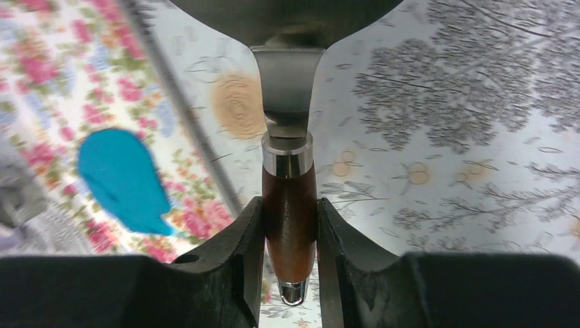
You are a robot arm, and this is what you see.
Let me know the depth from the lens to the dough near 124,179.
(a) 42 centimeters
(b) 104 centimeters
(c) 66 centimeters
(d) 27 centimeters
(d)
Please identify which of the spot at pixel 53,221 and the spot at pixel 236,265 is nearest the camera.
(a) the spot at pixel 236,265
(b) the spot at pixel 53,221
(a)
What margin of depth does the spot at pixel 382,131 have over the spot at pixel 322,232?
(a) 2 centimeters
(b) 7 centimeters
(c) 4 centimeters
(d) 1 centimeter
(b)
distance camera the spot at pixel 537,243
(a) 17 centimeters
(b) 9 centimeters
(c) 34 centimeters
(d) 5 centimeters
(a)
